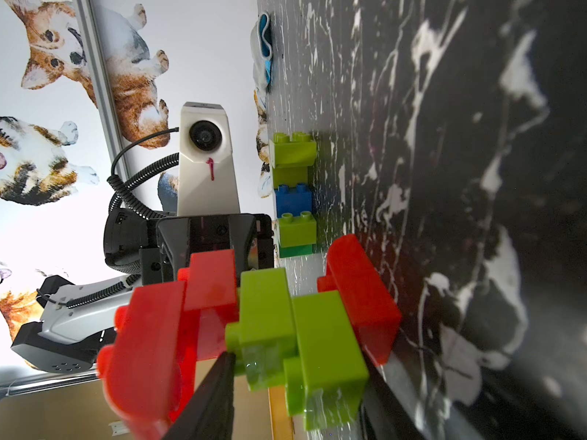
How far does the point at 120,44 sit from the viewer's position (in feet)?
2.18

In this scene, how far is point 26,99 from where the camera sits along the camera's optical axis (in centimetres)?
67.1

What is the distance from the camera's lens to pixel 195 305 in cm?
9.5

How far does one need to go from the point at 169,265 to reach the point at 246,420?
108.4 cm

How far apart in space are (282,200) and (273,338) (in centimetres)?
14.2

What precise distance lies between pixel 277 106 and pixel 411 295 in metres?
0.34

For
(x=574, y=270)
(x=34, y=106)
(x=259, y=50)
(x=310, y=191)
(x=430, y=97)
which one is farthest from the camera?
(x=34, y=106)

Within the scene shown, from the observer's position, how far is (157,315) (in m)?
0.09

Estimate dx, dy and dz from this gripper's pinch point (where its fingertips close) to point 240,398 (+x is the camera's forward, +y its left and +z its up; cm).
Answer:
(86.8, 21.1, -59.9)

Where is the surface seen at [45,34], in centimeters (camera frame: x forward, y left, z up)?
(64.3, 63.0, 44.1)

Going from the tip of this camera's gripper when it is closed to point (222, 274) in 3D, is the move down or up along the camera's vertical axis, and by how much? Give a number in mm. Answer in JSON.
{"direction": "up", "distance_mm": 29}

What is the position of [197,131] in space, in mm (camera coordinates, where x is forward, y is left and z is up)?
(167, 64, 55)

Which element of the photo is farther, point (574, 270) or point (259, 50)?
point (259, 50)

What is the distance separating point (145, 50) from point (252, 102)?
0.30 m

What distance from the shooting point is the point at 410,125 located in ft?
0.23

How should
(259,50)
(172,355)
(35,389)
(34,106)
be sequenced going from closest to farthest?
(172,355) → (259,50) → (34,106) → (35,389)

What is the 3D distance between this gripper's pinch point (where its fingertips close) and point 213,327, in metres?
0.04

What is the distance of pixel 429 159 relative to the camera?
0.06m

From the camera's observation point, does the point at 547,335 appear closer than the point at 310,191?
Yes

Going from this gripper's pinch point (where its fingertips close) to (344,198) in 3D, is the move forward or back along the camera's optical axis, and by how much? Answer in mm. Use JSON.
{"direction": "forward", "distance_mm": 32}

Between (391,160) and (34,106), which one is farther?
(34,106)

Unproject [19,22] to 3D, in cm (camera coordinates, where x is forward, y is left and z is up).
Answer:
(63.4, 68.5, 46.1)

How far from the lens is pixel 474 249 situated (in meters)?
0.05

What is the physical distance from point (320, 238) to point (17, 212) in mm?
984

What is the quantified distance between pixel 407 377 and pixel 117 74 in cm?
89.4

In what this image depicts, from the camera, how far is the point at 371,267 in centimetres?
10.0

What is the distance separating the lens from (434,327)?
0.07m
